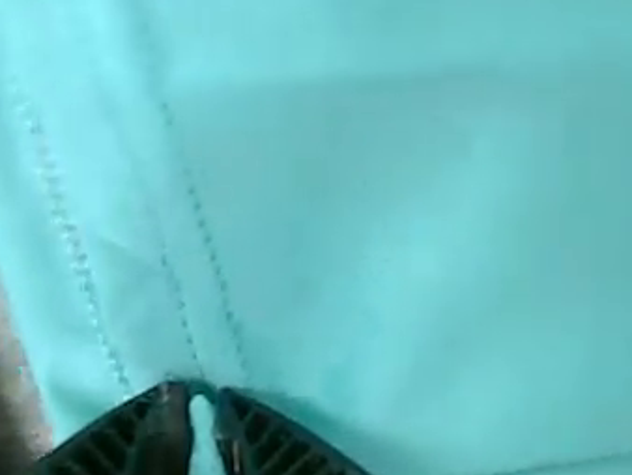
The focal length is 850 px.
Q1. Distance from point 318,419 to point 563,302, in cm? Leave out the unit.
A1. 3.9

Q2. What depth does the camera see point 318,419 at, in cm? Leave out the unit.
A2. 12.8

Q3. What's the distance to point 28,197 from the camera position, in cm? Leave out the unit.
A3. 11.6

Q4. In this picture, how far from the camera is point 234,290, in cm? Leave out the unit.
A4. 12.2

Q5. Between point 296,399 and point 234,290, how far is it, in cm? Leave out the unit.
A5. 2.0

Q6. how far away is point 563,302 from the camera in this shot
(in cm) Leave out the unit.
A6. 12.5

